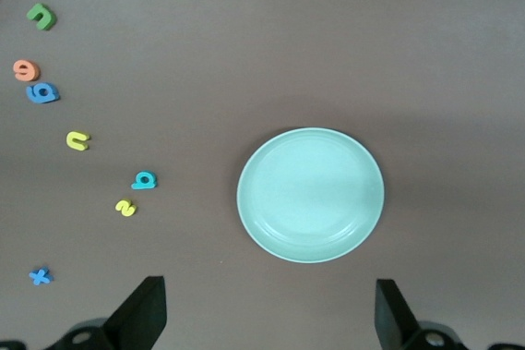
### I need to know whether the green plate near (311, 195) is less than 27 cm from the hand's fingertips.
No.

